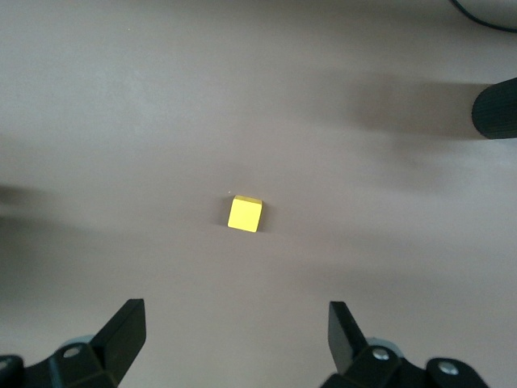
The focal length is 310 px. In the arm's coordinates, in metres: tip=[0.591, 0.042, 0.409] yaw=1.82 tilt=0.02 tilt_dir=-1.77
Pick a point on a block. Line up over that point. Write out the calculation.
Block: pixel (243, 214)
Going straight down, the gripper lands at: (256, 208)
Error right in the picture ≈ -0.022 m
Error up in the picture ≈ -0.011 m
Picture right, in the arm's axes = (cos(yaw), sin(yaw)) = (cos(1.82), sin(1.82)) = (-0.247, 0.969)
Picture up, in the arm's axes = (-sin(yaw), cos(yaw)) = (-0.969, -0.247)
Move = error right × picture right + error up × picture up = -0.022 × (-0.247, 0.969) + (-0.011) × (-0.969, -0.247) = (0.016, -0.019) m
New position = tip + move = (0.591, 0.042) + (0.016, -0.019) = (0.607, 0.023) m
Length of the move = √(0.016² + (-0.019)²) = 0.025 m
Lined up before moving (within 0.02 m)? 0.025 ≥ 0.02, so no
